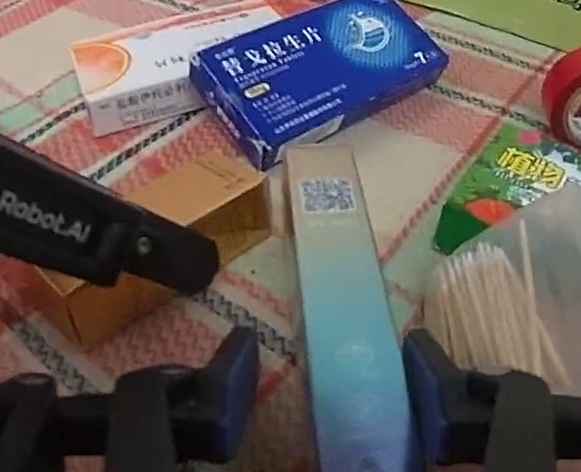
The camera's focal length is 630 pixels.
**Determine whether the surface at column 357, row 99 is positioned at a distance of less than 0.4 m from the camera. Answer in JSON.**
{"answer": true}

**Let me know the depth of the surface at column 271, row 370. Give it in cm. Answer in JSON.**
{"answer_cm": 18.5}

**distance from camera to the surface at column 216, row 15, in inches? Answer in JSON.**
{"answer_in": 12.8}

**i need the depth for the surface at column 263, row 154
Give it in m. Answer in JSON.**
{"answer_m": 0.247}

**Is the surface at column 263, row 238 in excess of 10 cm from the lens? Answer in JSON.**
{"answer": true}

